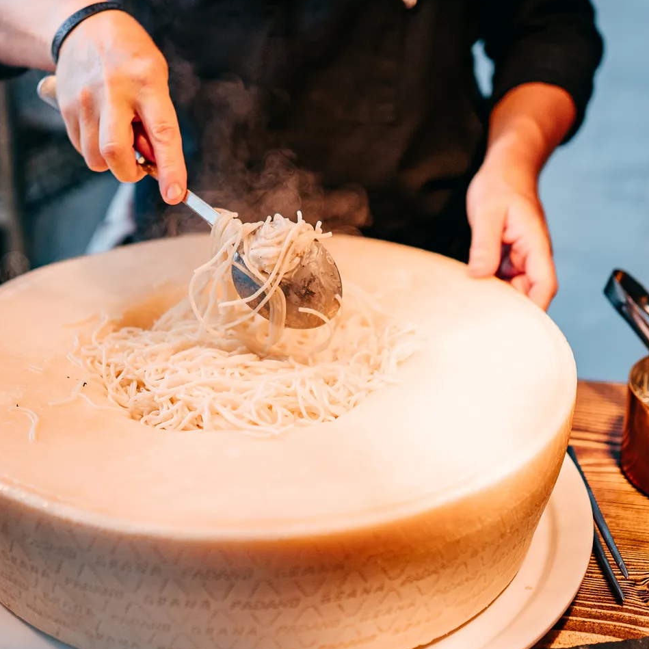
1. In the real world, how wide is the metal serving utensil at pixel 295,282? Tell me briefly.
Maybe 7.1 cm.
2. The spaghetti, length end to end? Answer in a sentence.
It's 24.8 cm long.
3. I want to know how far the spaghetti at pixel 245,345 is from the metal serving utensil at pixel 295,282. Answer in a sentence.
It comes to 7.1 cm.
